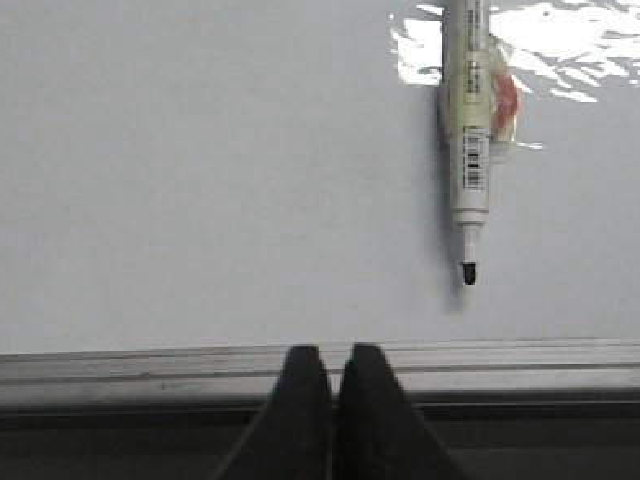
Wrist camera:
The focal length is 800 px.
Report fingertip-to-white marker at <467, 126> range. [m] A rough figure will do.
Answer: 0.20
